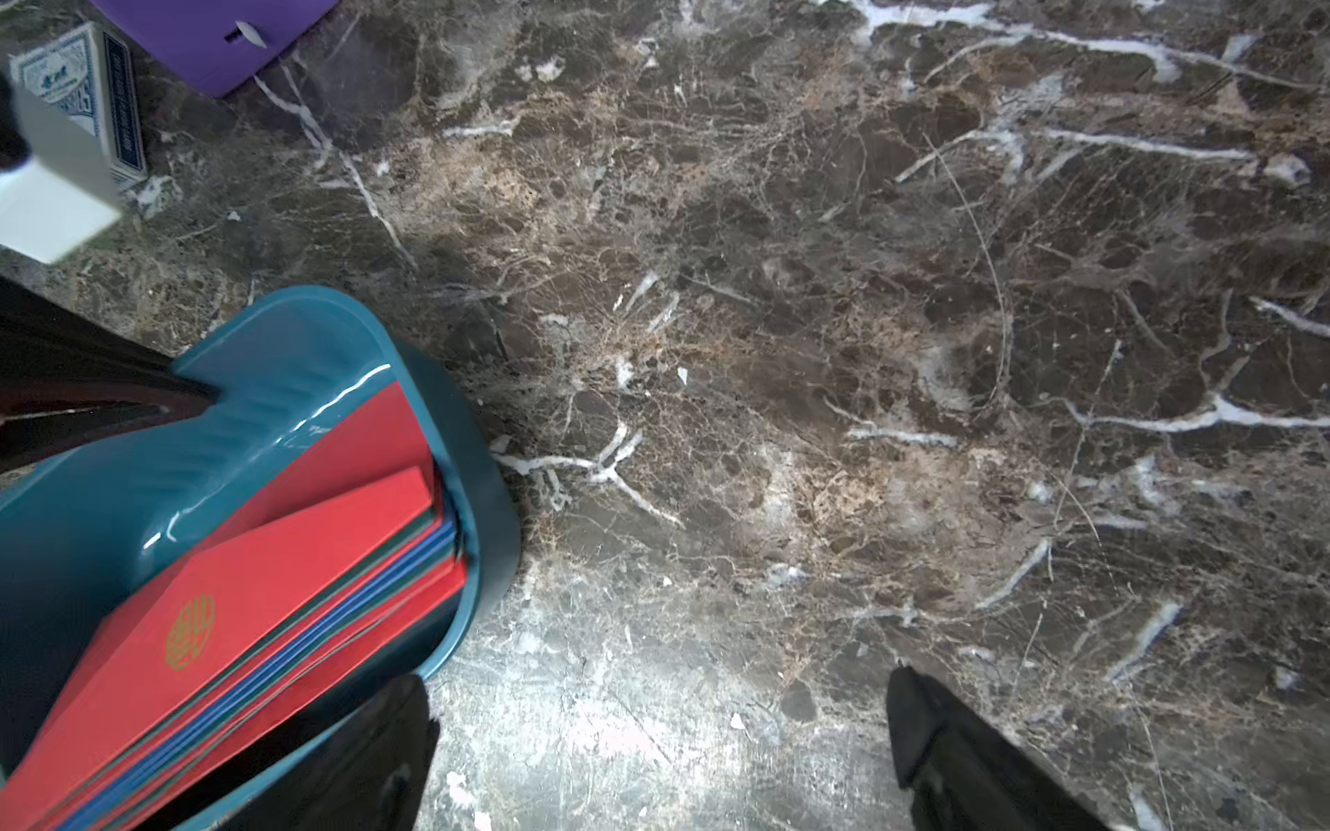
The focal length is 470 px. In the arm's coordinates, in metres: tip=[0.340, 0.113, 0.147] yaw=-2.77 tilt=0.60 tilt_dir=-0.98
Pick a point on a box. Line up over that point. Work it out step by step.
Box: pixel (108, 489)
Where the gripper would land: (701, 573)
Gap right in the picture ≈ -0.291 m
Gap up in the picture ≈ 0.035 m
Picture right, in the arm's axes = (cos(yaw), sin(yaw)) = (cos(-2.77), sin(-2.77)) = (-0.932, -0.363)
Picture up, in the arm's axes = (-sin(yaw), cos(yaw)) = (0.363, -0.932)
Move = gap right · picture right + gap up · picture up = -0.291 · (-0.932, -0.363) + 0.035 · (0.363, -0.932) = (0.284, 0.073) m
Target = tip + move = (0.340, 0.113) + (0.284, 0.073) = (0.624, 0.186) m
Length of the move = √(0.284² + 0.073²) = 0.293 m
Lined up already (within 0.02 m)? 0.293 ≥ 0.02, so no
